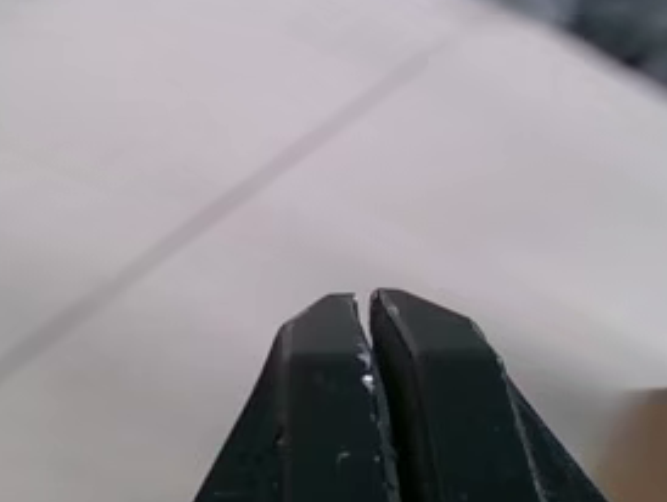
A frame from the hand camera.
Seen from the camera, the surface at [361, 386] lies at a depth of 75 millimeters.
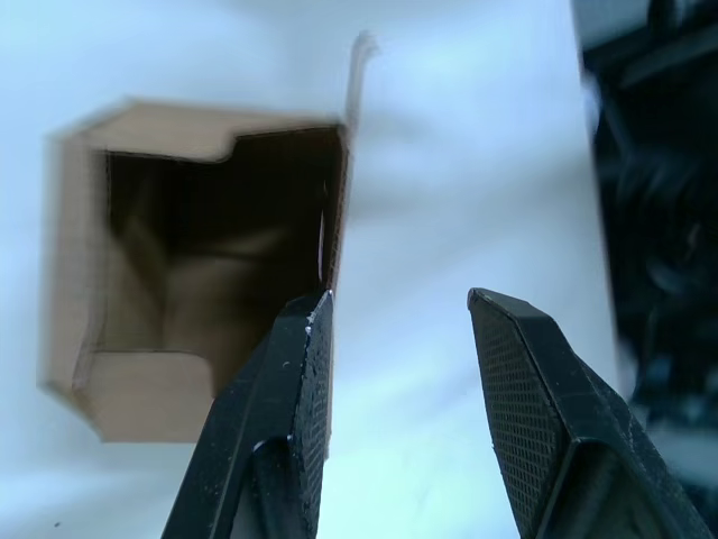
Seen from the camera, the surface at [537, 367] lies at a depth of 65 millimeters.
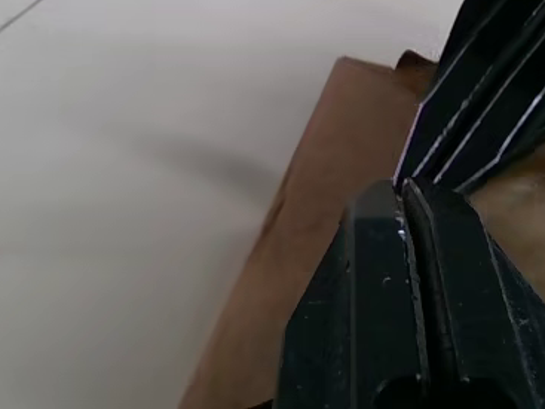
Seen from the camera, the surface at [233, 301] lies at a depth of 112 millimeters.
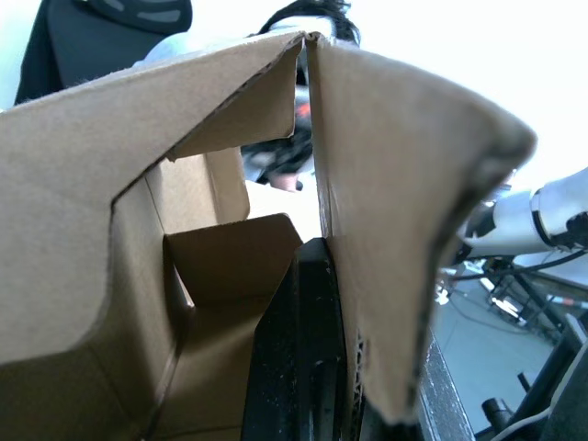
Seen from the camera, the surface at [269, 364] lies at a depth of 61 millimeters.
